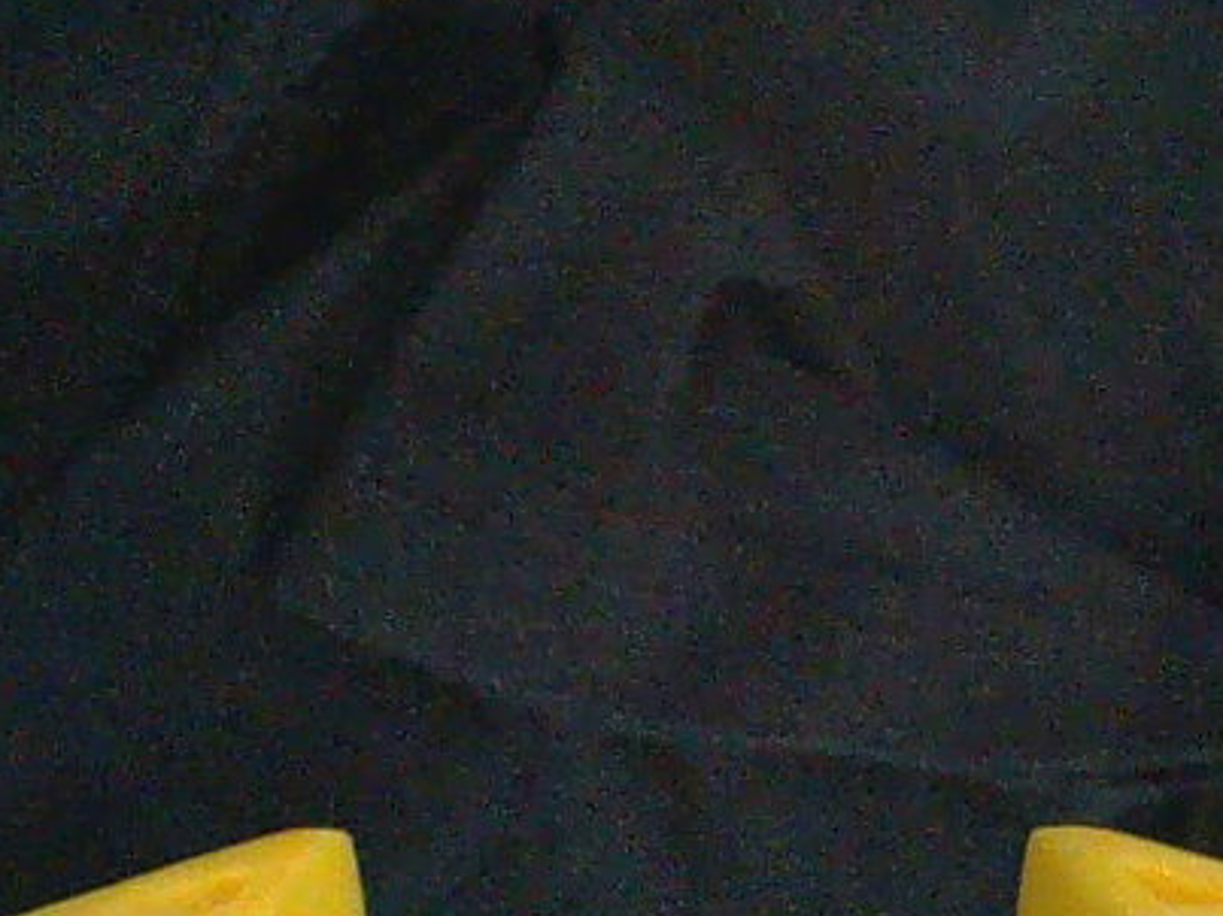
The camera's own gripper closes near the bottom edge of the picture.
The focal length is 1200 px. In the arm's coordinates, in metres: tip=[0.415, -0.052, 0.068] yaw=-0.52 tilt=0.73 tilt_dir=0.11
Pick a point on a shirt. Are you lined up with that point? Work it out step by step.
Shirt: pixel (1036, 104)
Spot straight below the gripper: (446, 755)
Offset right in the image ≈ 0.093 m
Offset up in the image ≈ 0.081 m
Image right, in the arm's axes = (cos(yaw), sin(yaw)) = (cos(-0.52), sin(-0.52)) = (0.868, -0.497)
Image up, in the arm's axes = (-sin(yaw), cos(yaw)) = (0.497, 0.868)
Move = offset right × image right + offset up × image up = 0.093 × (0.868, -0.497) + 0.081 × (0.497, 0.868) = (0.121, 0.024) m
Goal = tip + move = (0.415, -0.052) + (0.121, 0.024) = (0.536, -0.028) m
Distance to move = √(0.121² + 0.024²) = 0.123 m
Lined up (within 0.02 m)? 0.123 ≥ 0.02, so no
